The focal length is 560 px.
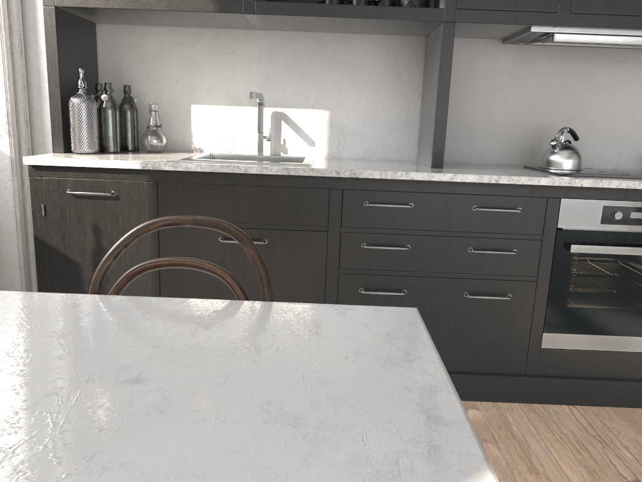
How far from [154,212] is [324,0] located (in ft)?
3.62

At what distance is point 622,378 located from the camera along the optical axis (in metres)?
2.32

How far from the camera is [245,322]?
96 centimetres

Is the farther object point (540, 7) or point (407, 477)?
point (540, 7)

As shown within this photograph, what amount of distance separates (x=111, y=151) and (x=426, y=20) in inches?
57.0

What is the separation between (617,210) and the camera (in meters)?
2.17

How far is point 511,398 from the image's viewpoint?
7.66 feet

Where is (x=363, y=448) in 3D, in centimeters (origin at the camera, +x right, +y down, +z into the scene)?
(5, 22, 61)

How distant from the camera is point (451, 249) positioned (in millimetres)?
2213

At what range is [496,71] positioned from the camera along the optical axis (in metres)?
2.64

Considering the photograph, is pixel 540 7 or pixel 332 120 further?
pixel 332 120

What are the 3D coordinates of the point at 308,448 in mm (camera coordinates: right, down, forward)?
(-13, 220, 603)

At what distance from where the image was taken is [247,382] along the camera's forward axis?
748 mm

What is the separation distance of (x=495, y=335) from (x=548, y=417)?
0.38 metres

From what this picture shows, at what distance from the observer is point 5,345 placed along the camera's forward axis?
2.74ft

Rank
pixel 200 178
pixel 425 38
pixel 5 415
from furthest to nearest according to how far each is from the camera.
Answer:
1. pixel 425 38
2. pixel 200 178
3. pixel 5 415

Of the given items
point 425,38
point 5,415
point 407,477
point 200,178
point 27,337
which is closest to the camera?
point 407,477

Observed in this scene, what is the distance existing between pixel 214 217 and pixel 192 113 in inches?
30.1

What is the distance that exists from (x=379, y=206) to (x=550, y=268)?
74 centimetres

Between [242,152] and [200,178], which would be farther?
[242,152]

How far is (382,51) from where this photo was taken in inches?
104

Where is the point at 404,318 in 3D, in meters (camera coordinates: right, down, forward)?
(0.15, 0.13, 1.02)

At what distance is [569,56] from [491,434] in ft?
5.80
